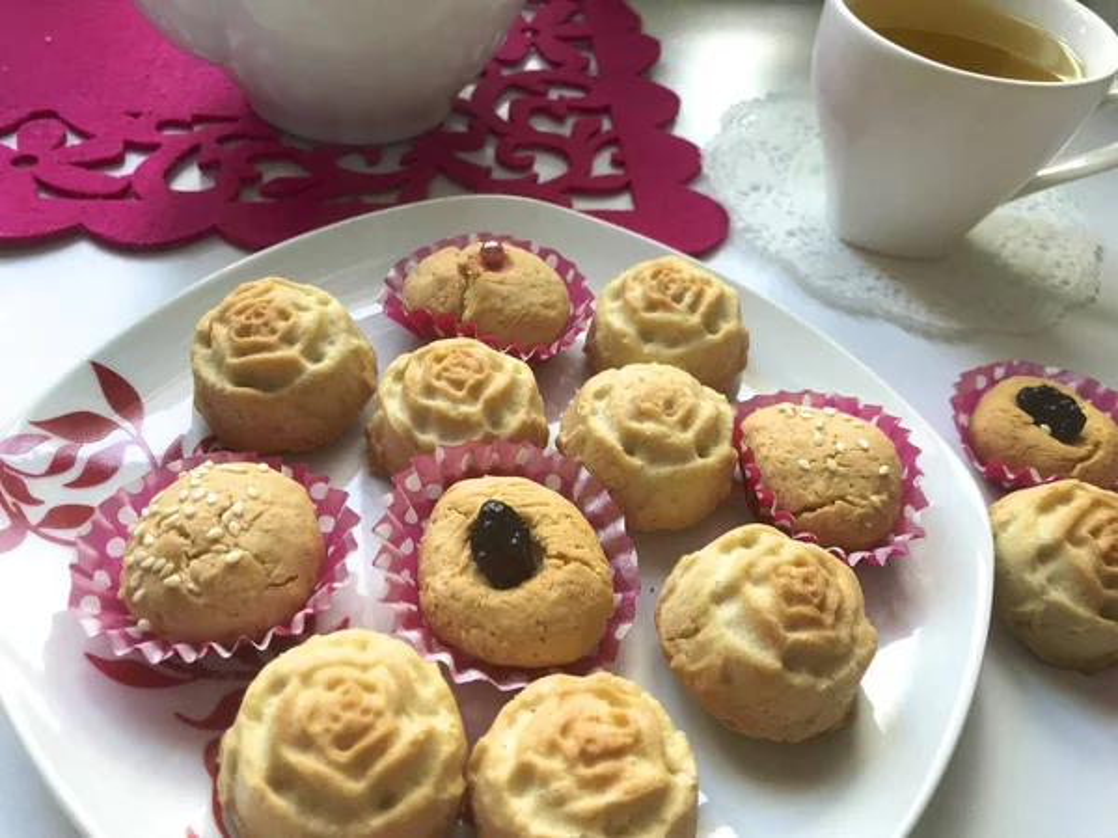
**Question:** Guess how far the white lace doily @ (899, 291) is from the lens. In inches, please.
**Answer:** 17.7 inches

**Question:** How far off is the sesame seed cookie @ (222, 555) from the pink paper cupcake liner @ (114, 540)? In inches, please.
**Answer:** 1.2 inches

**Question:** I want to know how far the round golden cookie @ (766, 634) is from the camera. In inches, please.
**Answer:** 12.6 inches

**Question:** Please tell me the depth of the dark jam filling @ (504, 546) as seen from the camera. In inches, please.
**Answer:** 12.9 inches

**Question:** What's the range from the camera to the pink paper cupcake liner @ (114, 540)? In inches, please.
**Answer:** 13.4 inches

**Question:** dist the white lace doily @ (899, 291) to the dark jam filling @ (504, 546)? In inches, please.
**Answer:** 6.9 inches

**Question:** How far does the camera sit from the sesame seed cookie @ (222, 555)? In inches, please.
**Answer:** 12.7 inches

**Question:** Now determine: point (429, 572) or point (1055, 332), which is farther from the camera?
**Answer:** point (1055, 332)

